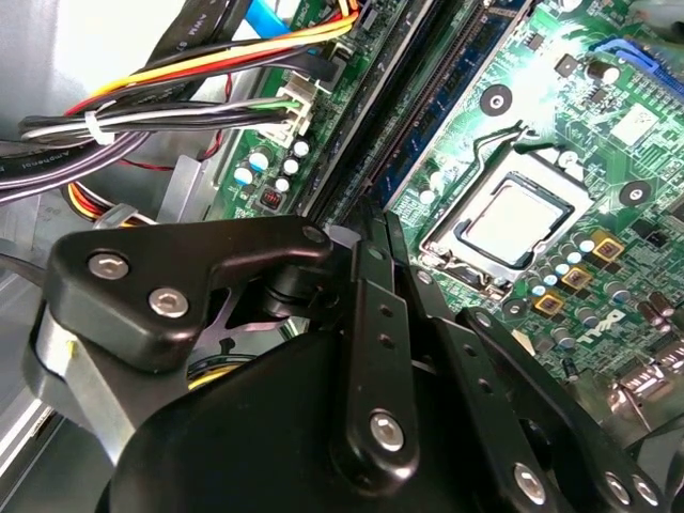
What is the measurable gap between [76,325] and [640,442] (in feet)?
0.734

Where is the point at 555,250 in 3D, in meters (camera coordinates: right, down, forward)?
(0.097, -0.001, 0.190)

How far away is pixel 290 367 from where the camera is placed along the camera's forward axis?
0.079 m

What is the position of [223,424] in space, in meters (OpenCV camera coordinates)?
(-0.017, 0.025, 0.062)

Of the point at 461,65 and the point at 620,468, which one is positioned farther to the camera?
the point at 461,65

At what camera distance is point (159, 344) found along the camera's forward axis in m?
0.070

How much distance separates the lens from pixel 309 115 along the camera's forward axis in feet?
0.503

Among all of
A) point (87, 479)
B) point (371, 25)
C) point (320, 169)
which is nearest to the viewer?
point (371, 25)

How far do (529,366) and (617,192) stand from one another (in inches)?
4.34

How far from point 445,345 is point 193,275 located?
57mm

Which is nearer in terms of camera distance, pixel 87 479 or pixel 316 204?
pixel 316 204

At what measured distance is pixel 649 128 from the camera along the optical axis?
163 mm

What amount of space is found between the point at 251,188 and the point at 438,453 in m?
0.139

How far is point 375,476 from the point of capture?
0.061 metres

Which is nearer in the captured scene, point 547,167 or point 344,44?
point 344,44

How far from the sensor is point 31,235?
0.156 meters

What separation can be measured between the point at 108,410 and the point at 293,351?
0.108 ft

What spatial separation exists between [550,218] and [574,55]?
6.4 centimetres

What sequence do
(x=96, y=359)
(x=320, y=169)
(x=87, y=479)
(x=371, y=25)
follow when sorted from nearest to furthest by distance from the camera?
1. (x=96, y=359)
2. (x=371, y=25)
3. (x=320, y=169)
4. (x=87, y=479)

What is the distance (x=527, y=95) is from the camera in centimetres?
15.9

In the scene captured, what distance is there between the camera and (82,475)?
19.9 cm

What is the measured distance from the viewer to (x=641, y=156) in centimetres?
16.9

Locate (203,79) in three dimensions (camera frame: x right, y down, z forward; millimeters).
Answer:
(-40, -51, 123)
